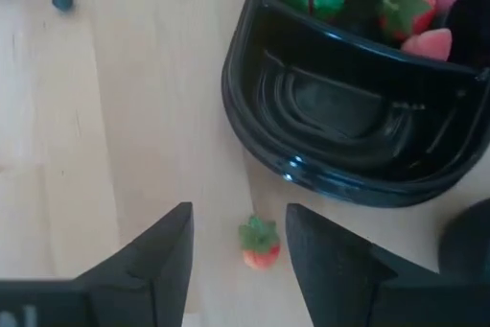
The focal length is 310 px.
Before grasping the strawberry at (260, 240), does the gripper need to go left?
No.
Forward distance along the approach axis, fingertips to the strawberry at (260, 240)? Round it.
Looking down the gripper's axis, the fingertips are behind the strawberry at (260, 240) by 0.07 m.
